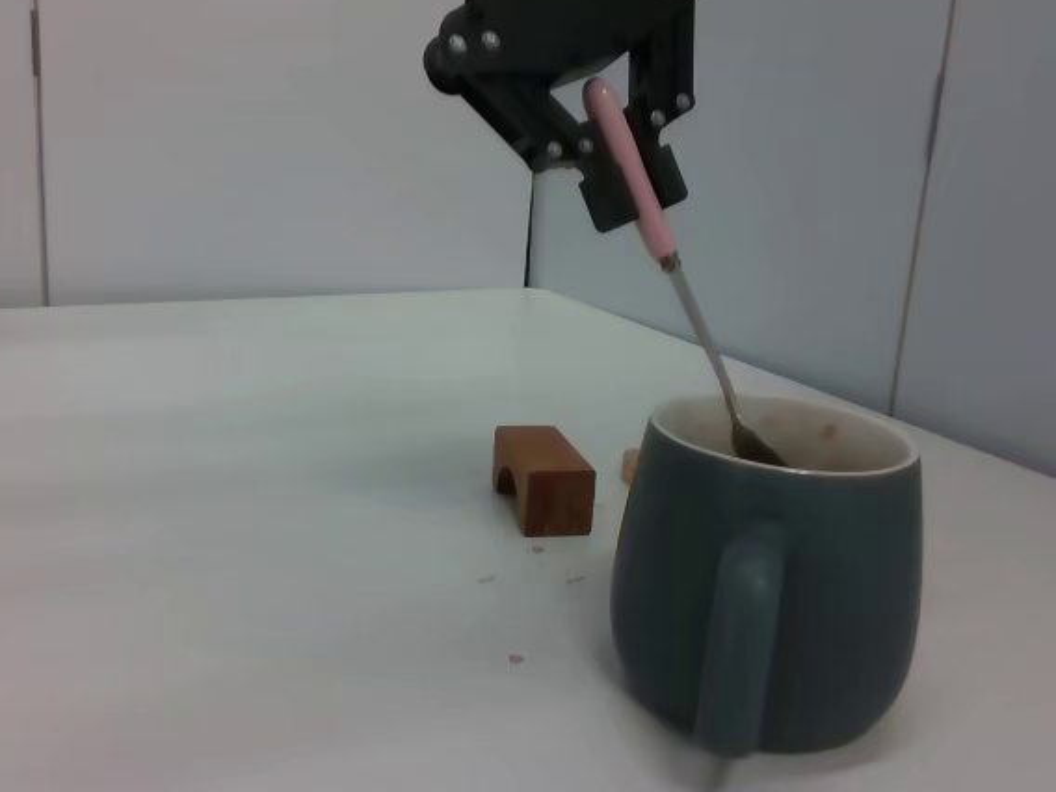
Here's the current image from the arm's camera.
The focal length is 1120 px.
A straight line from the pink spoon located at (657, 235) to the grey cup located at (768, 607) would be 12.8 centimetres long.
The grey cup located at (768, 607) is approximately 8.9 centimetres in width.
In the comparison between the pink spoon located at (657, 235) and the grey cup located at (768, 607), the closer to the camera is the grey cup.
